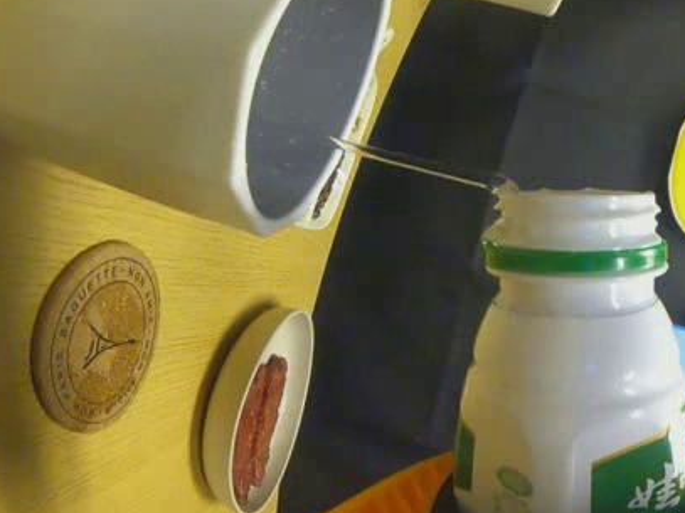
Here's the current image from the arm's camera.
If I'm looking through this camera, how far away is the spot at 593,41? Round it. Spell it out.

thirty-three inches

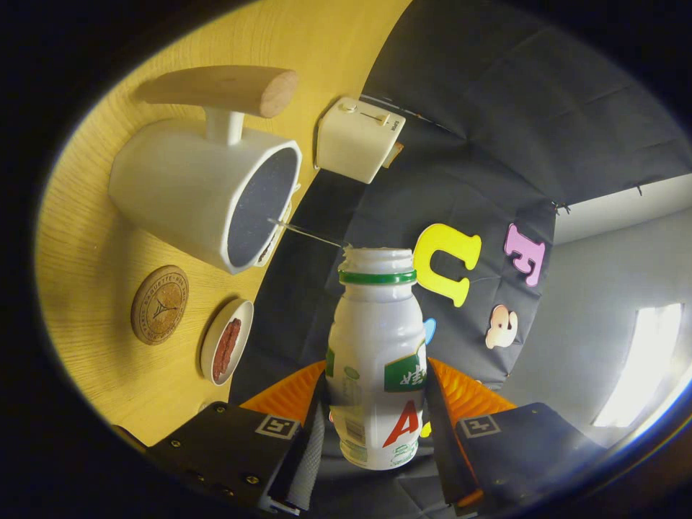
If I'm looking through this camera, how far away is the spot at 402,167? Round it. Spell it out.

forty inches

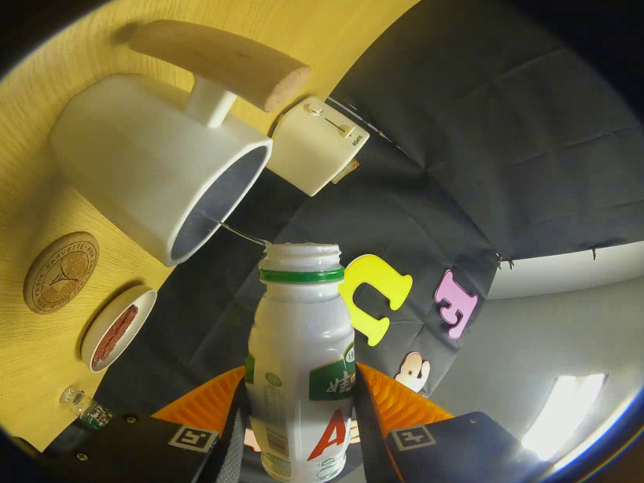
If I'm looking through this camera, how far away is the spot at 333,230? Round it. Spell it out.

forty inches

